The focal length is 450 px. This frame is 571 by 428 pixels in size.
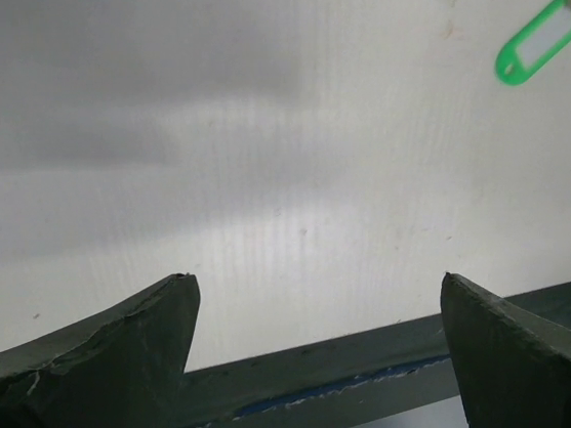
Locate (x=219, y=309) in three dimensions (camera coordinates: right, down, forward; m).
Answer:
(-0.033, 0.049, 0.230)

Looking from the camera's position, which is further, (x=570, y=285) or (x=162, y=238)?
(x=570, y=285)

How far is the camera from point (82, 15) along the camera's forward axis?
146 millimetres

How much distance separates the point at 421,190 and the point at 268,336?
0.383 feet

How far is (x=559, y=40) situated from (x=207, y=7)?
0.510 ft

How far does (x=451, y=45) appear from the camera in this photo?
182 millimetres

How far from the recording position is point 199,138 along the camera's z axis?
17.8 centimetres

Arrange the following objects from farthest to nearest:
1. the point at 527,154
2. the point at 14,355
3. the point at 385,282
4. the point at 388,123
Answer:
the point at 385,282, the point at 527,154, the point at 388,123, the point at 14,355

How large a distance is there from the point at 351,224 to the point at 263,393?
0.13 m

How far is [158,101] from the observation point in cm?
16.6

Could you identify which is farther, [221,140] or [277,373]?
[277,373]

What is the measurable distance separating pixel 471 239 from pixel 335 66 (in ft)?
0.46

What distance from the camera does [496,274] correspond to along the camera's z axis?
0.28 m

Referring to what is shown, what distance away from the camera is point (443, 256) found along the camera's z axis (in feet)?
0.84

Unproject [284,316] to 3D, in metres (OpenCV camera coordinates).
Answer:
(0.000, 0.057, 0.246)

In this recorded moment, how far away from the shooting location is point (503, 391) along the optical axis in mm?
91

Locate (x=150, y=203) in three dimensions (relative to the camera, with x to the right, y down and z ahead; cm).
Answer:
(-5.5, -0.4, 18.7)

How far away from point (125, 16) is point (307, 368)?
0.714 feet

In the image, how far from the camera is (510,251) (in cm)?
27.2

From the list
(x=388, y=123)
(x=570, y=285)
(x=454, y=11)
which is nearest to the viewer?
(x=454, y=11)

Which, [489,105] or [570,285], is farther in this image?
[570,285]

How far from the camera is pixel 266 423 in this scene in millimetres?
299

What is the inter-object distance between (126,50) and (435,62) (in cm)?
12.0
